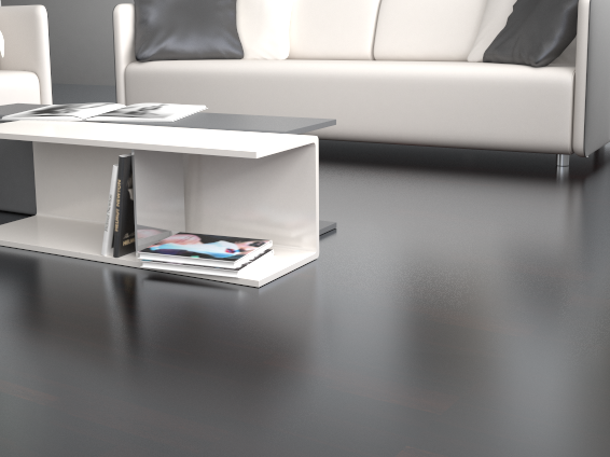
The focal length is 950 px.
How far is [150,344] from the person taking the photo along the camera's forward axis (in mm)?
1821

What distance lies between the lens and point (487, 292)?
2.15m

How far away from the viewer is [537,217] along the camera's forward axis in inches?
113

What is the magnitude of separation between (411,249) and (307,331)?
0.69 m

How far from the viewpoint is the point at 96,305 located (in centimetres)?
205

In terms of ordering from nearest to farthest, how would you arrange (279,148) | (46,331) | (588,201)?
1. (46,331)
2. (279,148)
3. (588,201)

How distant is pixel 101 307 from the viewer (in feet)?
6.69

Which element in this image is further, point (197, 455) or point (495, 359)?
point (495, 359)

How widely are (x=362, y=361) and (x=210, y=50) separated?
3.11 m

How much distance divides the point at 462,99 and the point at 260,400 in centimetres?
243

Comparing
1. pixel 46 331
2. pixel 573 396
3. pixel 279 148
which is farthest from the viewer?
pixel 279 148

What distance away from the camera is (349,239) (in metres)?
2.62

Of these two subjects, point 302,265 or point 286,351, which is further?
point 302,265

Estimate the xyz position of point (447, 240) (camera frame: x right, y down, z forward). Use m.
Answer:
(0.38, 0.03, 2.60)

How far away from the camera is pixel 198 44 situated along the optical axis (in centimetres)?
457

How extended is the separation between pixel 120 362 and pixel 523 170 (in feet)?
7.51

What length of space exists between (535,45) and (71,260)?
2109mm

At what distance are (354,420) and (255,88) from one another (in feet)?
9.39

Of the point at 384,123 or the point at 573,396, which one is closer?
the point at 573,396

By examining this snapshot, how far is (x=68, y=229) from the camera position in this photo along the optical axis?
106 inches

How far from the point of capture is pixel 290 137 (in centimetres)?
233

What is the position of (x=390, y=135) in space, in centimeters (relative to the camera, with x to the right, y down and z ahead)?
(35, -39, 394)

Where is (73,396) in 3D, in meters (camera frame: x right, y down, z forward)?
(-0.39, 0.28, 1.58)
